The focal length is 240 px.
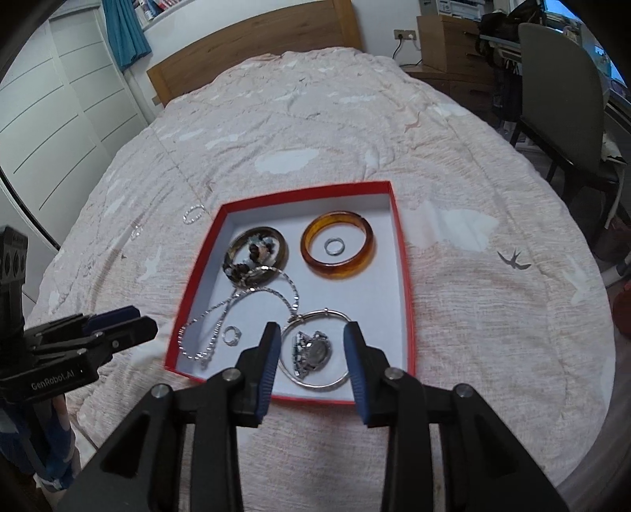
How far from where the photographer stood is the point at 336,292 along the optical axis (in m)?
0.218

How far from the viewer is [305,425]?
5.91 inches

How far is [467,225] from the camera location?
206mm

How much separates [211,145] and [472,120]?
0.587m

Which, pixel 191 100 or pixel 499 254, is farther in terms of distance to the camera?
pixel 191 100

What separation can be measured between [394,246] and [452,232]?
0.061 metres

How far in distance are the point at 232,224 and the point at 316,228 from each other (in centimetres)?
11.5

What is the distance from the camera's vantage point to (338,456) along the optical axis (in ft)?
0.433

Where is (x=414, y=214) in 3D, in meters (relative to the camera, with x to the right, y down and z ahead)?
(0.108, -0.055, 0.237)

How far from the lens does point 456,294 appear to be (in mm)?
174

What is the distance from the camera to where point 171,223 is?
34.6cm

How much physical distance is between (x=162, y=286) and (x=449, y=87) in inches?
68.28

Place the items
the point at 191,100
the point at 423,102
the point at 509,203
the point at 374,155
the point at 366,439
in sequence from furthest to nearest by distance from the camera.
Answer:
1. the point at 191,100
2. the point at 423,102
3. the point at 374,155
4. the point at 509,203
5. the point at 366,439

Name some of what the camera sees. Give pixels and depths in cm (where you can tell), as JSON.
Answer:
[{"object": "small ring", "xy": [334, 247]}, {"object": "silver chain", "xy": [221, 314]}, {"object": "wooden headboard", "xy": [255, 38]}, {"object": "red box", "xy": [401, 252], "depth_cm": 18.6}, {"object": "silver hoop", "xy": [315, 350]}]

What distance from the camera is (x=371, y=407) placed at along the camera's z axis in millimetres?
62

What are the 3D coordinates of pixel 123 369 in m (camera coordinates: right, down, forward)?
(-0.236, 0.130, 0.212)

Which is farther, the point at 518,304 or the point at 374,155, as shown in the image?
the point at 374,155

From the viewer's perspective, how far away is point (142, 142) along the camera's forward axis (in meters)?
0.875
